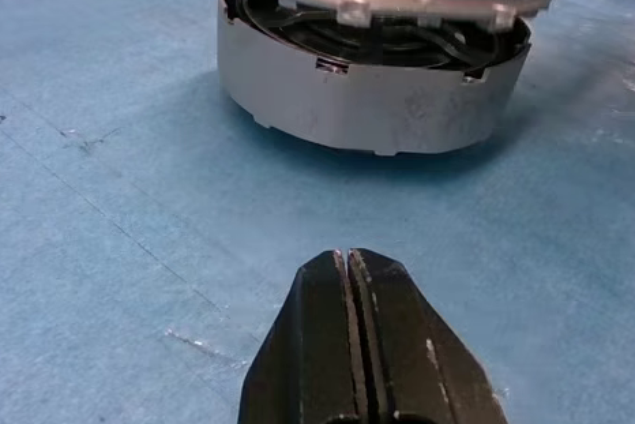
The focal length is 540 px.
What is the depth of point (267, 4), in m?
0.145
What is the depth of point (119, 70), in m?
0.177
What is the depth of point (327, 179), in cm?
14.7
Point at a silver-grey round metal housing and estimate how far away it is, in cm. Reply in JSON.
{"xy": [354, 36], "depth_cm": 13.5}
